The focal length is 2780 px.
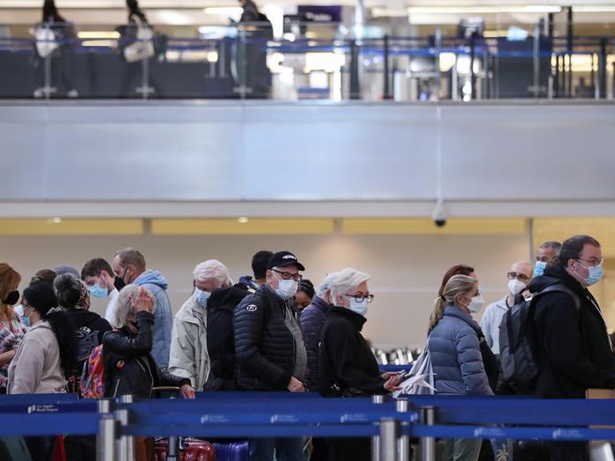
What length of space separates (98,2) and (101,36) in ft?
47.2

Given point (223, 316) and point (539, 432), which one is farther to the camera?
point (223, 316)

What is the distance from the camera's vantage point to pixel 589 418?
13.6m

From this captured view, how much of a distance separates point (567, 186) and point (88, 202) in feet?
22.7

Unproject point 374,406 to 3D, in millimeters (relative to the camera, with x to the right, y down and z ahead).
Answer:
(338, 886, 14033)

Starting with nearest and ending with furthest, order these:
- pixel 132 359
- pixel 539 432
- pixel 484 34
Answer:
pixel 539 432, pixel 132 359, pixel 484 34

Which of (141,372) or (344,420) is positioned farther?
(141,372)

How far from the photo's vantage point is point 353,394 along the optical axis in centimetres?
1631

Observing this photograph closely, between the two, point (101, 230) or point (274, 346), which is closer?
point (274, 346)

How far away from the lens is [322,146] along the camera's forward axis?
3962cm

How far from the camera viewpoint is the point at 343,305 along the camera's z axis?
55.8ft

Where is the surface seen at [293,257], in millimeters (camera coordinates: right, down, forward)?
(-91, 173, 17891)

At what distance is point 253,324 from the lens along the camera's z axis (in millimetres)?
17156

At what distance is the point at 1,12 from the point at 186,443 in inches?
1290

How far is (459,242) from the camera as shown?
4213cm

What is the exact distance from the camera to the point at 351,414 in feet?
44.2

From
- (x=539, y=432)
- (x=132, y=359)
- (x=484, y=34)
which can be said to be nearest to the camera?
(x=539, y=432)

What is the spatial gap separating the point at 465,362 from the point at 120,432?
15.7 feet

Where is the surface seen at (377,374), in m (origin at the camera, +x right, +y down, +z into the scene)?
(0.42, 0.86, 16.71)

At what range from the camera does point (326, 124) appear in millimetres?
39281

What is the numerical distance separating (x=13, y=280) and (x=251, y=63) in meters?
18.1

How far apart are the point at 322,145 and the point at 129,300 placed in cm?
2286

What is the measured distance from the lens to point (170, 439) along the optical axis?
18029mm
